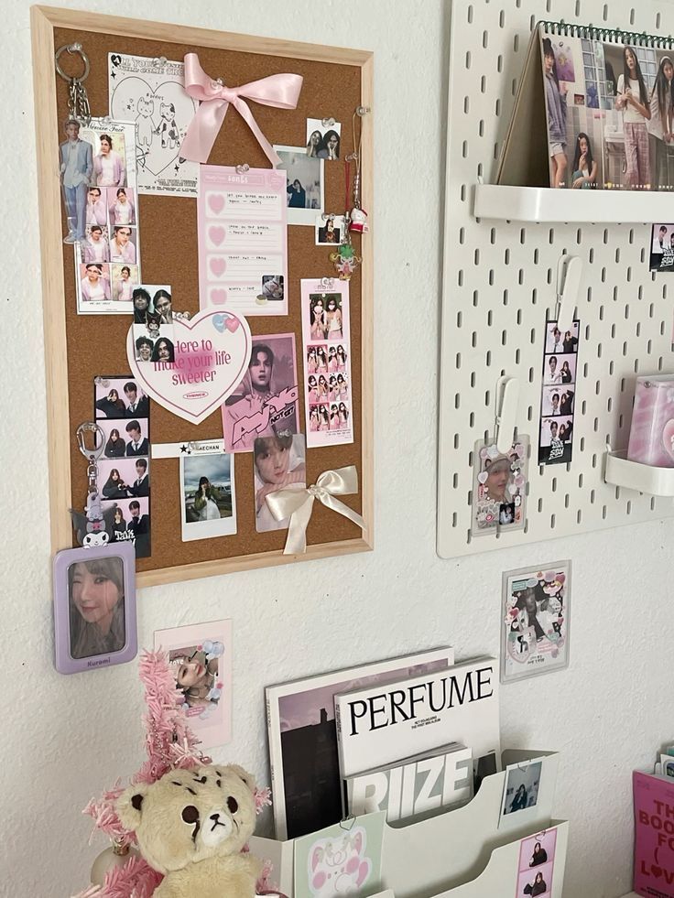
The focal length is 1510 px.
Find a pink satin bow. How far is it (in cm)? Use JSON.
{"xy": [221, 102], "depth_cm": 127.0}
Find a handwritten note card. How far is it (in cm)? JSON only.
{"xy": [244, 241], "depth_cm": 130.6}
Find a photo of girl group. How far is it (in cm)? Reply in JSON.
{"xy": [101, 214], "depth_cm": 123.4}
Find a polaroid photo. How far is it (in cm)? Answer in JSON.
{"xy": [202, 676], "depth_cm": 135.0}
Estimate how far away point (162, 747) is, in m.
1.201
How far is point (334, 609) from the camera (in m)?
1.423
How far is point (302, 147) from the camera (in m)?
1.321
